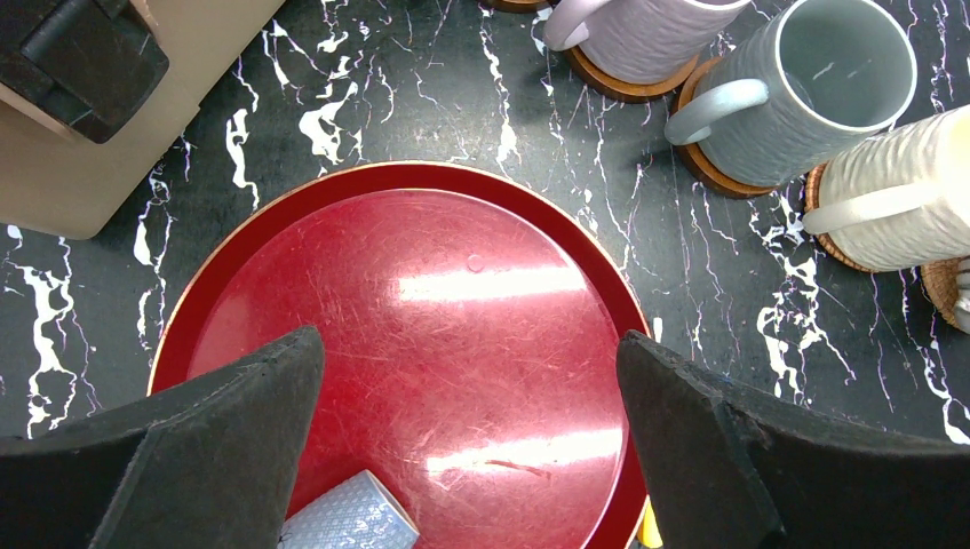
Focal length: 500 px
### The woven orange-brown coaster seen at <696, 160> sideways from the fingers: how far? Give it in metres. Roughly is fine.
Right 0.16 m.

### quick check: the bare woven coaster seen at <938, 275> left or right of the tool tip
Right.

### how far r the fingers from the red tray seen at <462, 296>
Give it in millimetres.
175 mm.

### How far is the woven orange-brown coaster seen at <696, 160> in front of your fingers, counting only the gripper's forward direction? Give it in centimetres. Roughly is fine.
21 cm.

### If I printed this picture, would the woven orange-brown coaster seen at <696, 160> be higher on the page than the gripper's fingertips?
Yes.

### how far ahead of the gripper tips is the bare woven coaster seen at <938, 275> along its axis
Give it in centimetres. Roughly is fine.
17 cm.

